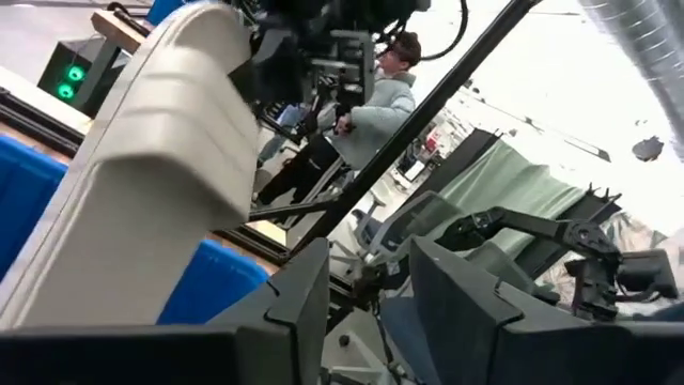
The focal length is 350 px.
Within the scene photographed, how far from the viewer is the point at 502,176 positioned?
316.4 centimetres

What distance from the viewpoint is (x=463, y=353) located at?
71 mm

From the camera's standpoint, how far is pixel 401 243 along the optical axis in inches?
119.34

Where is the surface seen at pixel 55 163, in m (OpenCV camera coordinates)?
(-0.313, -0.035, 0.370)

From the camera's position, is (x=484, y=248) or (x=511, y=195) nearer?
(x=484, y=248)

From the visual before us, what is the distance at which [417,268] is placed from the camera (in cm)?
9.8

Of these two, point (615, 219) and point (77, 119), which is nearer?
point (77, 119)

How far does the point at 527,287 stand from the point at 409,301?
0.673 metres

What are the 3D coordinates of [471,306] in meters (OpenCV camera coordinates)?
(0.025, 0.021, 0.067)

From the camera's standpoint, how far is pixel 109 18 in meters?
1.453

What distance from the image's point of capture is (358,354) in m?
2.260

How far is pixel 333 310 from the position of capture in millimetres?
997

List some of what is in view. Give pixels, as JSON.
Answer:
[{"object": "grey slide", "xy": [160, 183]}, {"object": "person", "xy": [381, 96]}]

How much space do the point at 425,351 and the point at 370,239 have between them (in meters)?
1.337

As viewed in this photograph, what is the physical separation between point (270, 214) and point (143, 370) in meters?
0.790

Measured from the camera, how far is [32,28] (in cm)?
256.6

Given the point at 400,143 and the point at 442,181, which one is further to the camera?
the point at 442,181

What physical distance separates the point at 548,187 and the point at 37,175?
306.4 cm
